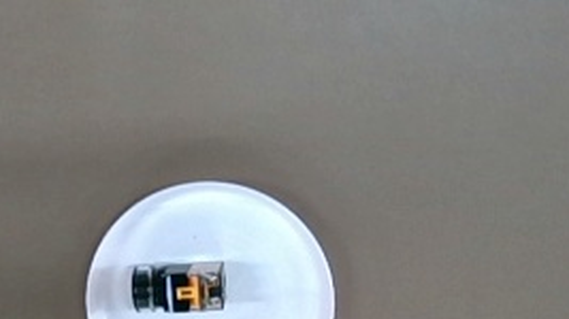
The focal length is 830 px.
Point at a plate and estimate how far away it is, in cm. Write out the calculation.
Location: (205, 222)
Edge pixels: (86, 300), (333, 300)
Size in pixels = 333 - 86 = 247 px
Actual size ≈ 18.6 cm
Depth = focal length * actual size / size in pixels = 830 * 18.6 / 247 = 62.5 cm
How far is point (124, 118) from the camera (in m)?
0.612
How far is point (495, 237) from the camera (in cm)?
61.6
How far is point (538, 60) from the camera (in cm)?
59.2
